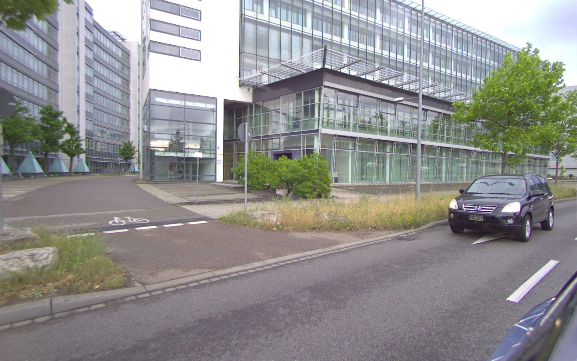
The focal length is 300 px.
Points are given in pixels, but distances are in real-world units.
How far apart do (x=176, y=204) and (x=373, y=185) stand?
17.7m

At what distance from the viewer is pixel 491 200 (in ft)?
24.3

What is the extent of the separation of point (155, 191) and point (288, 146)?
14.0 meters

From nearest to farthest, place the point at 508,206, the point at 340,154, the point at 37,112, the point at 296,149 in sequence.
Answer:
the point at 508,206, the point at 296,149, the point at 340,154, the point at 37,112

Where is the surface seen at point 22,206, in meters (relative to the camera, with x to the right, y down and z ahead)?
(-9.14, 0.98, 10.38)

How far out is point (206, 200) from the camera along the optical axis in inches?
535

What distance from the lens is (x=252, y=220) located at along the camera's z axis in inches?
343

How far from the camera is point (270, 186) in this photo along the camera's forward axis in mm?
18449

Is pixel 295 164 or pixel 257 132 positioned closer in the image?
pixel 295 164

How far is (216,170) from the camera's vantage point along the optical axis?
27752 millimetres

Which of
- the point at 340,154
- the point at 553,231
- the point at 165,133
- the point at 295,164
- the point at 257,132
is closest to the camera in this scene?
the point at 553,231

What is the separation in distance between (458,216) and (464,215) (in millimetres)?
191

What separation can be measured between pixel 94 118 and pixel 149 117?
5140 centimetres

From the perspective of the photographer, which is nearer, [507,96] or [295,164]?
[295,164]

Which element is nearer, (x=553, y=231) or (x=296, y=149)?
(x=553, y=231)

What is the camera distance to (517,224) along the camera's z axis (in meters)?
7.09

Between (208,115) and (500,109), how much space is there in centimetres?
2456

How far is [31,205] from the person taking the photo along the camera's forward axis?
10.5 m

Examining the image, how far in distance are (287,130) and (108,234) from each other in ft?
70.9

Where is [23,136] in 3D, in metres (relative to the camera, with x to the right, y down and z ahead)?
(-26.60, -3.96, 30.43)

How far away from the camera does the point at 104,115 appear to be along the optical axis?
71277 millimetres

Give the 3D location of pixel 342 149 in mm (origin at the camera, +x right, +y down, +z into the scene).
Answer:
(4800, -2265, 24961)

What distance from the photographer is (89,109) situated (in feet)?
197
